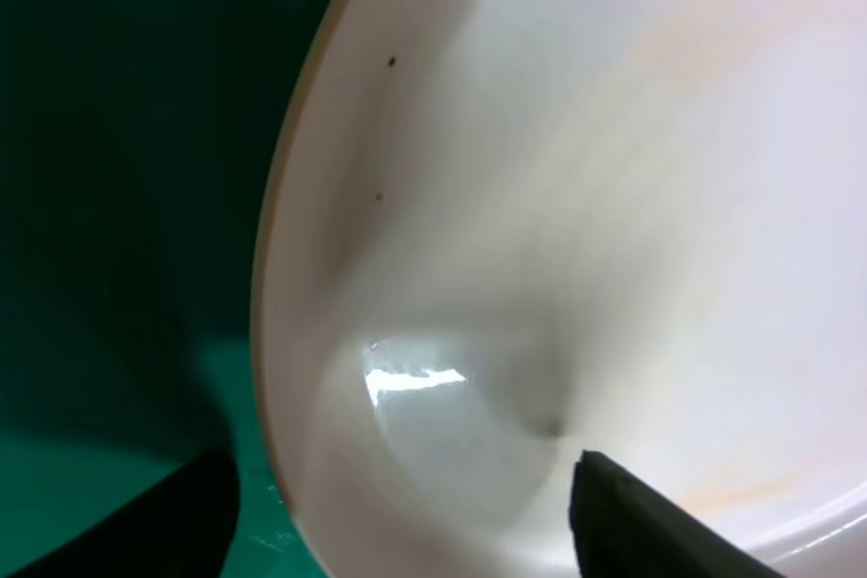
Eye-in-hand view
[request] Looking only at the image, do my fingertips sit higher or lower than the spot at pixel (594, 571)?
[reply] Higher
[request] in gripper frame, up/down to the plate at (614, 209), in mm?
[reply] Up 46 millimetres
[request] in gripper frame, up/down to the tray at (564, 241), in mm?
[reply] Up 41 millimetres
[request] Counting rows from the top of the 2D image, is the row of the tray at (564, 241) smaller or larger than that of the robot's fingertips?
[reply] Smaller
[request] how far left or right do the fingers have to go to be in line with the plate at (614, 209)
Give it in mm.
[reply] Right 36 millimetres
